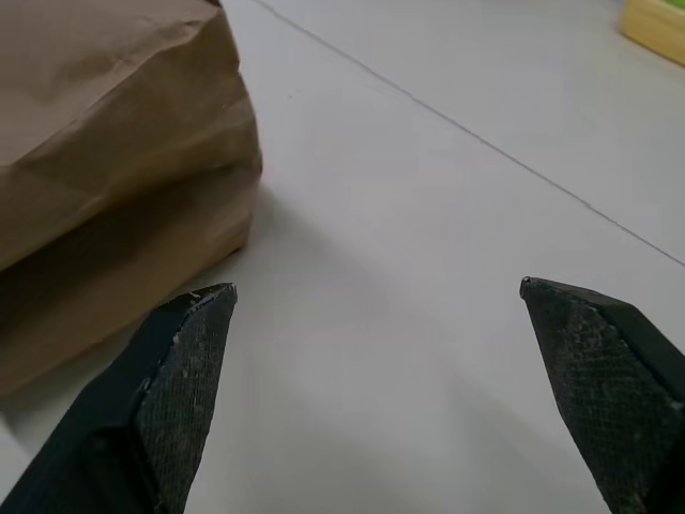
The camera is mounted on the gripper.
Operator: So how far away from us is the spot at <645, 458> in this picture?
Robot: It's roughly 0.062 m from the lens.
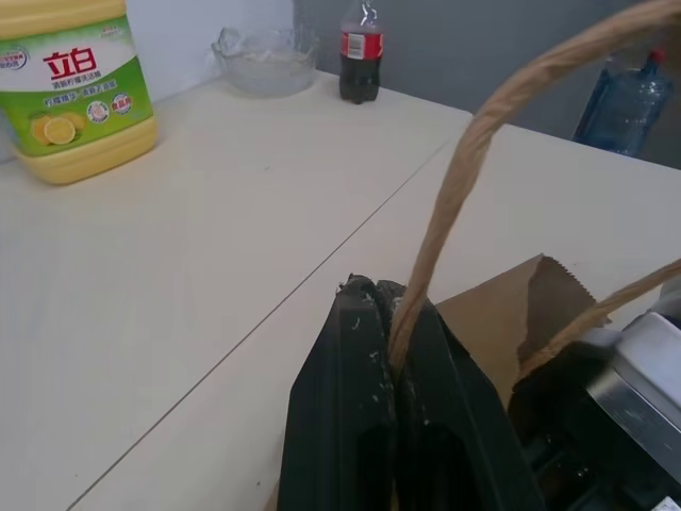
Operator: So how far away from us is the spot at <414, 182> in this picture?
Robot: It's roughly 0.464 m from the lens.
